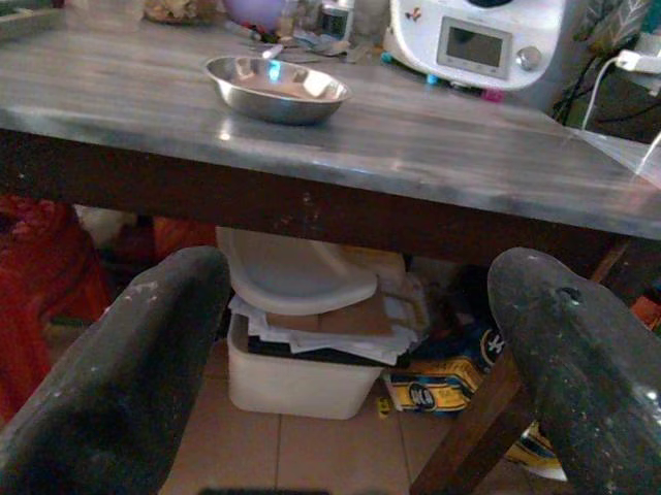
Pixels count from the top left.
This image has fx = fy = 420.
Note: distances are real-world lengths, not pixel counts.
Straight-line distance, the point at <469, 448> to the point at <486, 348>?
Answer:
11.6 in
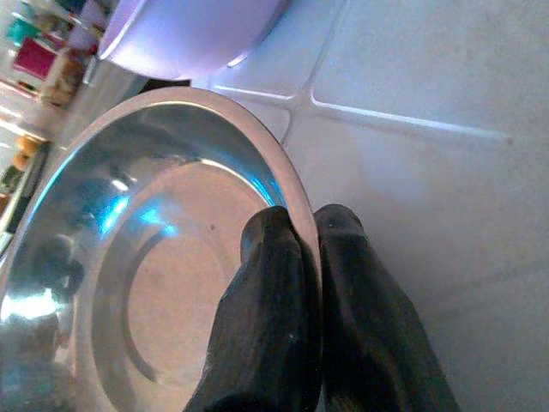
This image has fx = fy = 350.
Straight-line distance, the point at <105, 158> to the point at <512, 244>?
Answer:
5.9 in
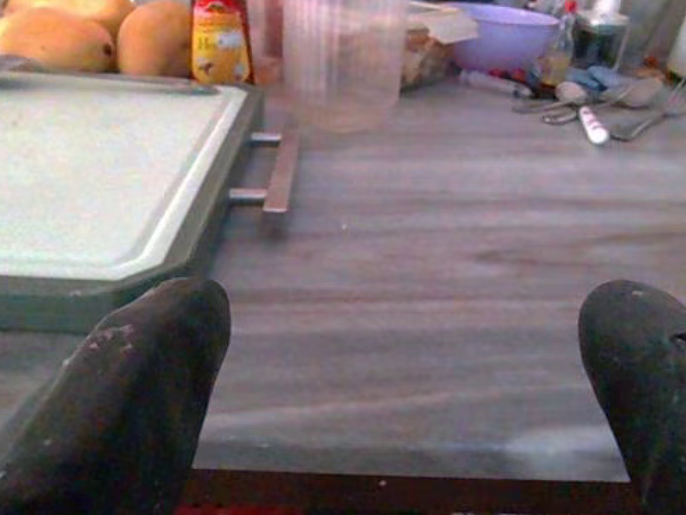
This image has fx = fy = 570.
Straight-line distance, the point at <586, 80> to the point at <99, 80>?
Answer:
19.1 in
